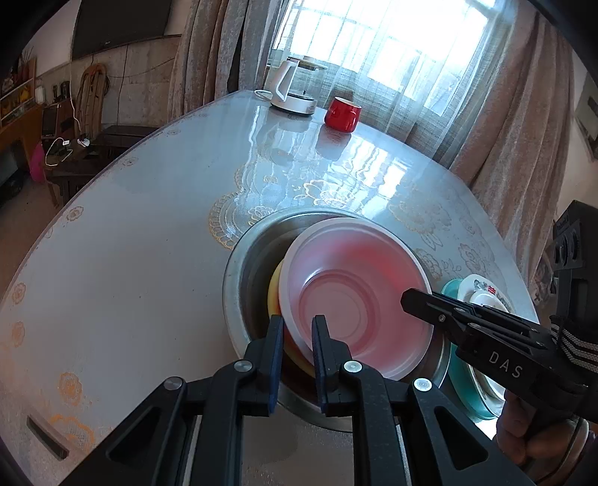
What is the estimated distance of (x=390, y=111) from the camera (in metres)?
0.84

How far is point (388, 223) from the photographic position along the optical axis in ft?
1.03

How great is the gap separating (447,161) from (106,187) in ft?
4.24

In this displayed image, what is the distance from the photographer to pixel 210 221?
0.22 meters

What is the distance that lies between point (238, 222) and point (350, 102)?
53.9 centimetres

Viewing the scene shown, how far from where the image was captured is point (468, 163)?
2.612 feet

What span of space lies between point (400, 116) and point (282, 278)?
1136mm

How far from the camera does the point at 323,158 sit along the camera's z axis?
389 millimetres

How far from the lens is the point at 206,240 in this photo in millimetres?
203

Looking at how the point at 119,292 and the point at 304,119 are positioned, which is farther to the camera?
the point at 304,119

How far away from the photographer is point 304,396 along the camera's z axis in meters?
0.10

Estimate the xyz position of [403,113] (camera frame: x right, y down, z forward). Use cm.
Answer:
(50.9, -71.0, 84.5)

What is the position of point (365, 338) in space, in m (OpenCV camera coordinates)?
(0.055, 0.062, 0.172)

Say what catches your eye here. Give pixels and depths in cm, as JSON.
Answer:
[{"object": "white kettle", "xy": [290, 92], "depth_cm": 50.4}, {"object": "yellow bowl", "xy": [275, 295], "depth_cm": 13.2}, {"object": "large steel basin", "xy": [243, 273], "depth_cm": 13.5}, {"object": "teal plate", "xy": [462, 381], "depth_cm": 15.3}, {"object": "red mug", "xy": [342, 114], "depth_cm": 50.0}, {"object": "translucent pink-white bowl", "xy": [355, 299], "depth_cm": 18.6}]

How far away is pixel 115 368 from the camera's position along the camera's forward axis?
110 mm

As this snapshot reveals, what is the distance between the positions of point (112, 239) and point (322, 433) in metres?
0.25

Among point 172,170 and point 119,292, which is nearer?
point 119,292

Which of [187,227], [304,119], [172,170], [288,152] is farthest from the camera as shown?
[304,119]
